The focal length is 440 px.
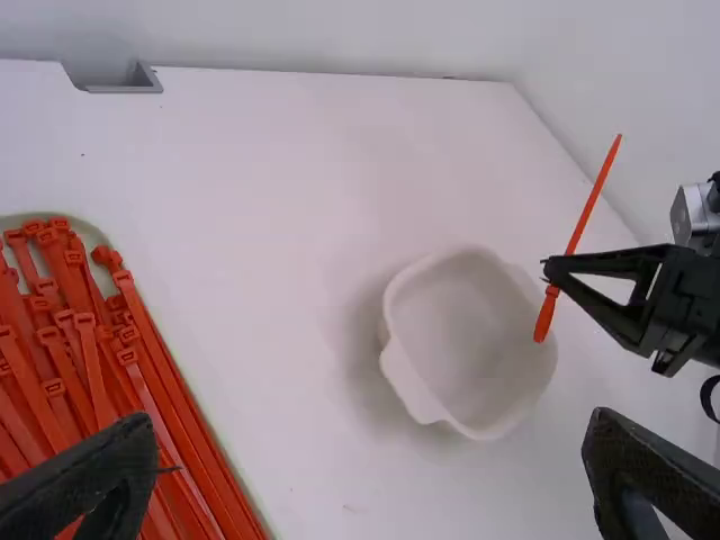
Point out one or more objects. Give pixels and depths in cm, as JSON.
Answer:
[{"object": "small white bowl", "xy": [461, 339], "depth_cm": 40.8}]

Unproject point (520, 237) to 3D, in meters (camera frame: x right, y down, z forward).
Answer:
(0.200, -0.048, 0.583)

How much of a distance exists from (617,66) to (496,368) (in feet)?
2.32

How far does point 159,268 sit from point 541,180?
0.64m

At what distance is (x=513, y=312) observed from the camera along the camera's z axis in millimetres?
441

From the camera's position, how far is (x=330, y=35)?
0.50 m

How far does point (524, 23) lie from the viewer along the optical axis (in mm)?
753

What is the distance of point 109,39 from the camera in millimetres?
351

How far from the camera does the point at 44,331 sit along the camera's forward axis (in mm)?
214

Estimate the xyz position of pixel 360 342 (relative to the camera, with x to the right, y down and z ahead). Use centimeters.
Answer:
(-0.7, 5.3, 34.5)

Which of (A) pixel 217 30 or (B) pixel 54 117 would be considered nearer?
(B) pixel 54 117

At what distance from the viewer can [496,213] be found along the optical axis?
580 mm

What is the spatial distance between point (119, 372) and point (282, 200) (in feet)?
0.65

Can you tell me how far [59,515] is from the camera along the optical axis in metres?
0.07

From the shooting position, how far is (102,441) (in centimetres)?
7.7

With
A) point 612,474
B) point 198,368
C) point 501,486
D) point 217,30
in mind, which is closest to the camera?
point 612,474

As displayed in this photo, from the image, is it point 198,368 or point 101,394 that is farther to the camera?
point 198,368

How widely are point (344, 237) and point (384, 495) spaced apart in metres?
0.21
